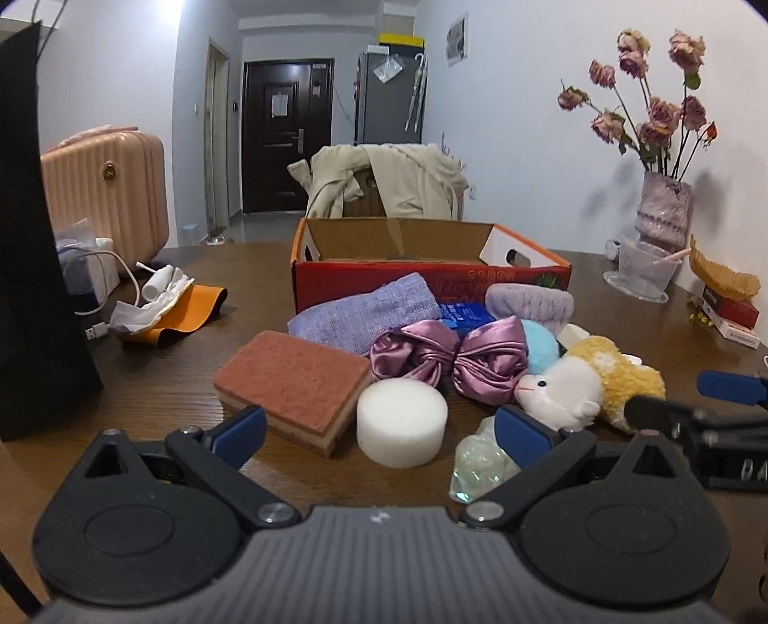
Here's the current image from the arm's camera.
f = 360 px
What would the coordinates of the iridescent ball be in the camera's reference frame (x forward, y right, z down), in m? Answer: (0.177, 0.053, 0.077)
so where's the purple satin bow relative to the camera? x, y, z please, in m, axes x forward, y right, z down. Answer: (0.271, 0.049, 0.027)
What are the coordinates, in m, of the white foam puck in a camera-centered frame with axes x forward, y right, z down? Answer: (0.210, 0.012, 0.062)
